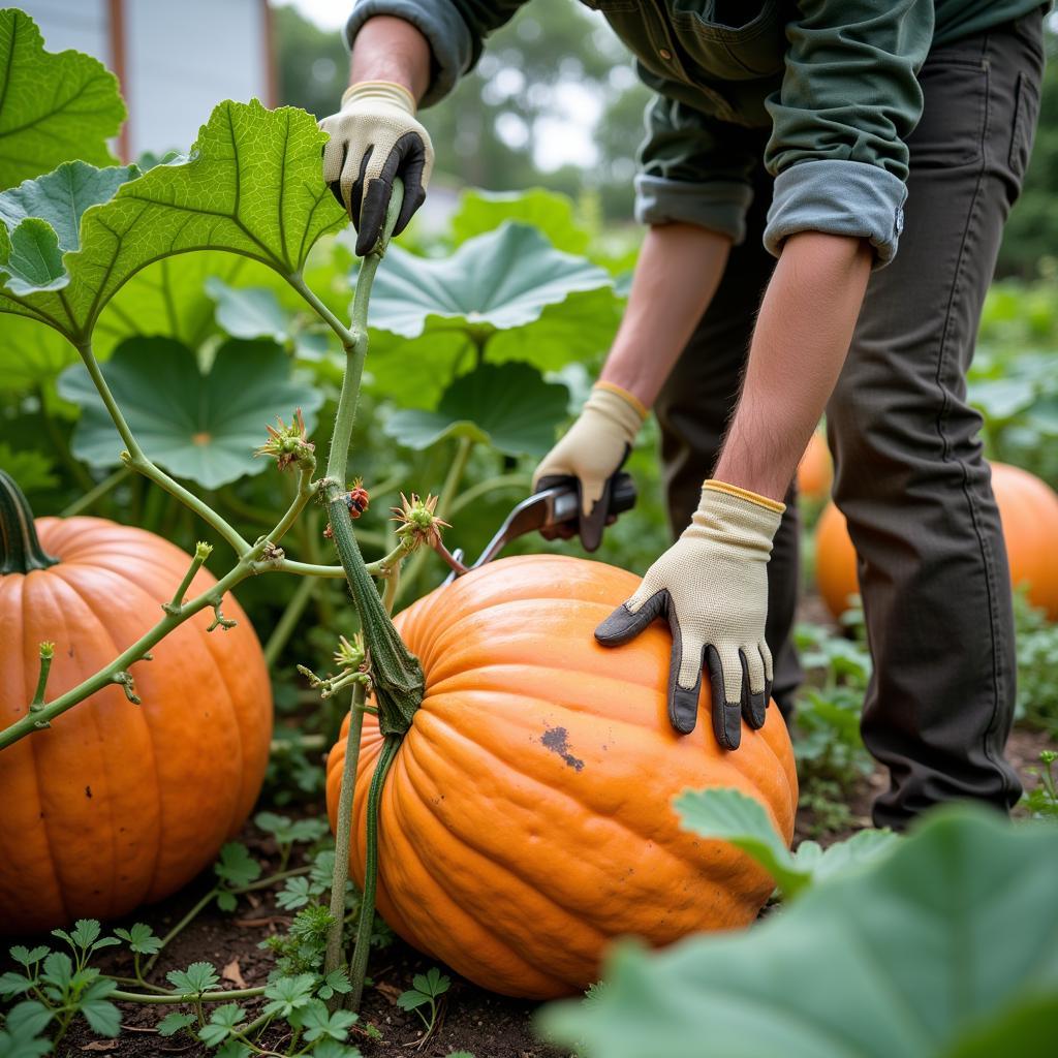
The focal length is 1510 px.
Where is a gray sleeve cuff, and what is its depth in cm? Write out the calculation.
Location: (838, 205)
Opposite edges: (772, 201), (902, 208)
Size in the image = √((902 - 772)² + (208 - 201)²) = 130 px
Physical size ≈ 11.0 cm
Distance = focal length × physical size / size in the image = 1510 × 11.0 / 130 = 127.8 cm
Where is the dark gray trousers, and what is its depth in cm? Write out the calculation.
Location: (905, 436)
Opposite edges: (885, 823), (936, 49)
Size in the image = √((936 - 885)² + (823 - 49)²) = 776 px
Physical size ≈ 72.9 cm
Distance = focal length × physical size / size in the image = 1510 × 72.9 / 776 = 141.9 cm
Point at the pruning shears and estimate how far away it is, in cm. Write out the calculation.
Location: (550, 516)
Opposite edges: (453, 556), (630, 479)
Size in the image = √((630 - 453)² + (556 - 479)²) = 193 px
Physical size ≈ 20.2 cm
Distance = focal length × physical size / size in the image = 1510 × 20.2 / 193 = 158.0 cm
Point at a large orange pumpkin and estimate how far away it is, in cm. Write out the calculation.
Location: (553, 784)
Opposite edges: (476, 571), (597, 974)
Size in the image = √((597 - 476)² + (974 - 571)²) = 421 px
Physical size ≈ 34.5 cm
Distance = focal length × physical size / size in the image = 1510 × 34.5 / 421 = 123.7 cm
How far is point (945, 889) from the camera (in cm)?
82.0
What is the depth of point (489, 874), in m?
1.22
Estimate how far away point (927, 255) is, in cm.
140.6
